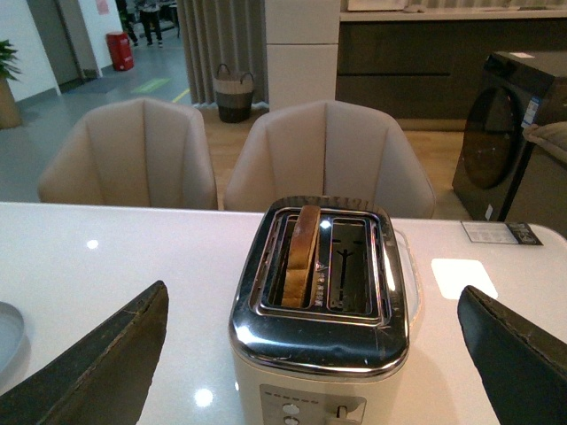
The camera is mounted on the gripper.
> To center the gripper on the toaster at (x=324, y=328), go left or right?
a: left
b: right
b
> Based on the wrist camera, what up or down move of the end effector aligns it with the toaster at (x=324, y=328)?
a: down by 14.8 cm
b: up by 14.8 cm
a
> What's the approach distance from the fingertips to the toaster at (x=324, y=328)?
a: 4.0 cm
b: 5.8 cm
c: 12.4 cm
d: 8.5 cm
c
> What's the distance between the gripper's fingertips and the bread at (x=301, y=255)?
a: 22.5 cm
b: 32.3 cm
a
